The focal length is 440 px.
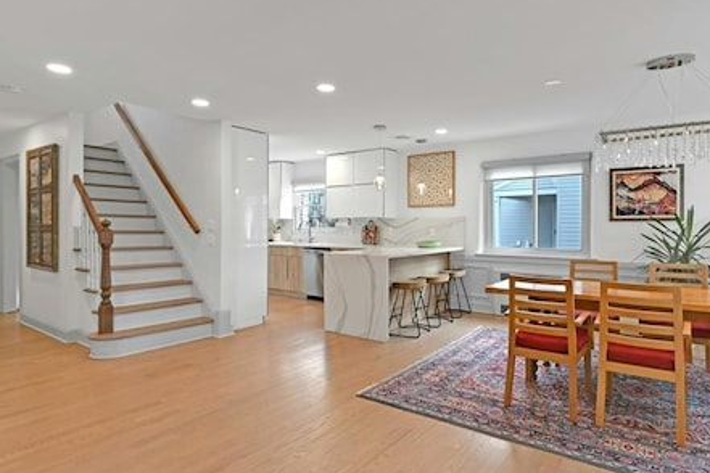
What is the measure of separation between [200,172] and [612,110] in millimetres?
4763

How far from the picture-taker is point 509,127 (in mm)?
5329

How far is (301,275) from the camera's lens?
7.80 meters

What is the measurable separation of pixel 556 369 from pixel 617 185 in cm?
262

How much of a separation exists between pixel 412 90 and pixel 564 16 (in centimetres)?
164

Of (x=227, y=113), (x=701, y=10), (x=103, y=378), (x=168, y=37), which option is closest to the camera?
(x=701, y=10)

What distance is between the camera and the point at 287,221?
9.05 meters

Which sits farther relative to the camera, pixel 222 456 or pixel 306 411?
pixel 306 411

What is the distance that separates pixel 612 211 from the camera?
501 centimetres

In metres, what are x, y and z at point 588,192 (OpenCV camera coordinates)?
(2.96, -0.56, 5.23)

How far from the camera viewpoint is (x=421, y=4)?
229 cm

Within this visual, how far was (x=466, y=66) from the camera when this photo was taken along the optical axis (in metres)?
3.23

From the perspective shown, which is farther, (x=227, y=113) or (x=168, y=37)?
(x=227, y=113)

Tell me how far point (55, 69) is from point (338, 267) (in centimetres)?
317

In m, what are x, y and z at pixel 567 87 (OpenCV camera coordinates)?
(1.88, -1.32, 3.65)

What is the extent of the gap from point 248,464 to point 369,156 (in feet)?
17.4

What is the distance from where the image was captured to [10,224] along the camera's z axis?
6.72m

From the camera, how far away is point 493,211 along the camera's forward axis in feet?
20.2

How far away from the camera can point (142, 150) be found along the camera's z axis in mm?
6308

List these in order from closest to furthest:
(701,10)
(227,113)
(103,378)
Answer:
1. (701,10)
2. (103,378)
3. (227,113)

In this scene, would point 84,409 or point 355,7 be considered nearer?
point 355,7

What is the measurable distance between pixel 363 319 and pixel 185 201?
2.71m

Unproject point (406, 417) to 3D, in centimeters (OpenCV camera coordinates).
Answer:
(35, 120, 289)
